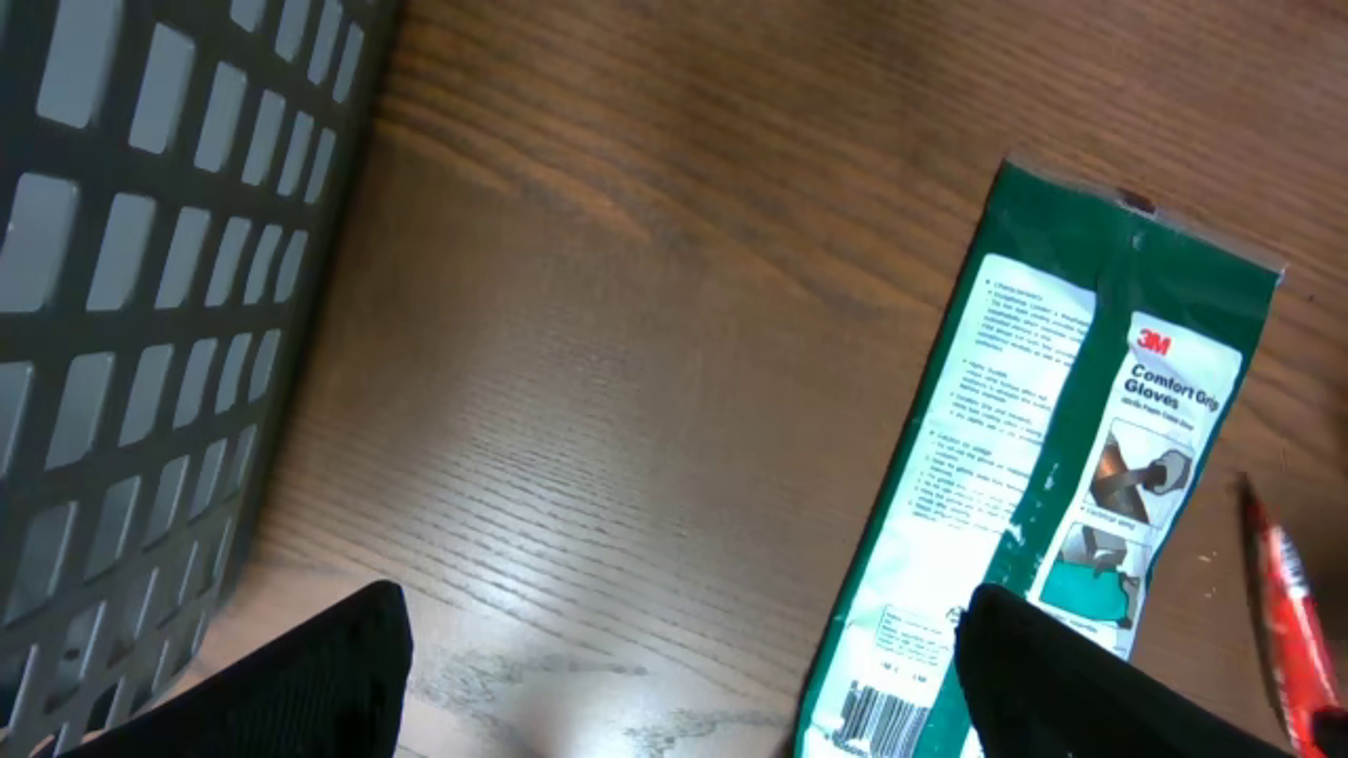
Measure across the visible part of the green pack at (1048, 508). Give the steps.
True size: about 12.5 cm
Opposite edges: (895, 451), (1160, 550)
Size in the image = sqrt((1160 - 895)^2 + (550 - 451)^2) = 283 px
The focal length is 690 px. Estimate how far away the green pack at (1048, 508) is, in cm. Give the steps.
Depth = focal length * true size / size in the image = 690 * 12.5 / 283 = 30.5 cm
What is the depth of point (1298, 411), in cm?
31.0
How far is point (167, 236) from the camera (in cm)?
16.1
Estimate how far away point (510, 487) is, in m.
0.299
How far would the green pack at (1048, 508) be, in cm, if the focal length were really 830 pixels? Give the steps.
Depth = focal length * true size / size in the image = 830 * 12.5 / 283 = 36.7 cm
